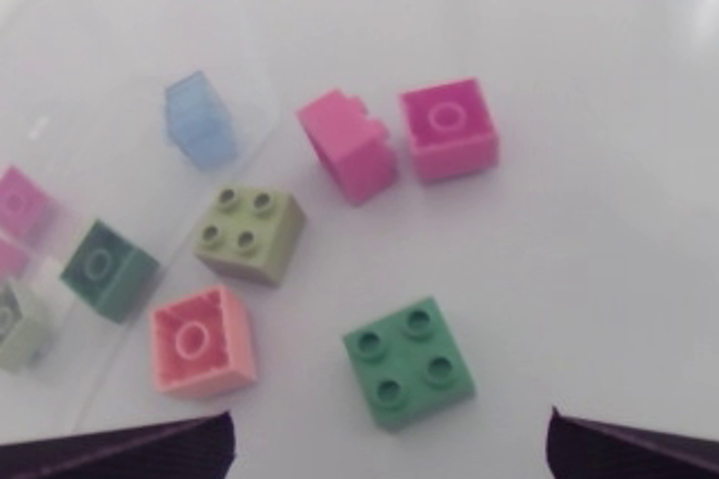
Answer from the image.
Looking at the picture, what's the actual width of the green square plastic duplo brick (millimetres)? Return JSON.
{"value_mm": 30}
distance the green square plastic duplo brick at column 410, row 362 and the white tabletop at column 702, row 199
(Unit: millimetres) Return JSON.
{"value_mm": 131}
How far does the white tabletop lie from the point of view of this shot (millimetres)? Return JSON.
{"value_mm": 168}
Let me know the depth of the green square plastic duplo brick. (Unit: millimetres) Return JSON.
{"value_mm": 149}
